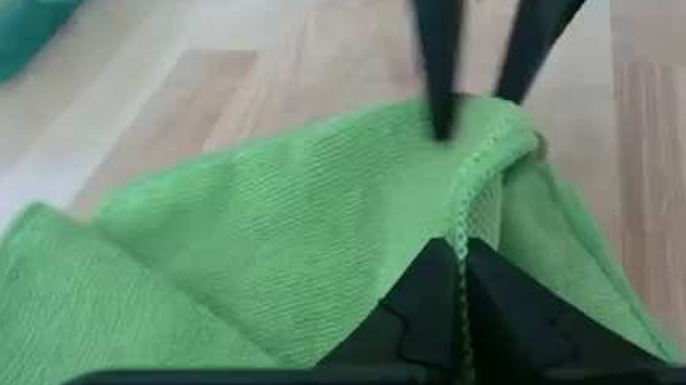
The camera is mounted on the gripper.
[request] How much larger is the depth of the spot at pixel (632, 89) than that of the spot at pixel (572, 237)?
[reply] Close to 0.062 meters.
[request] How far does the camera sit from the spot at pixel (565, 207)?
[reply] Close to 0.165 meters.
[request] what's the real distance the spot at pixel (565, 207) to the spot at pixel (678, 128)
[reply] Somewhere around 0.083 meters.
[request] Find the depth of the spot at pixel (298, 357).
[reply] 0.173 meters or so.
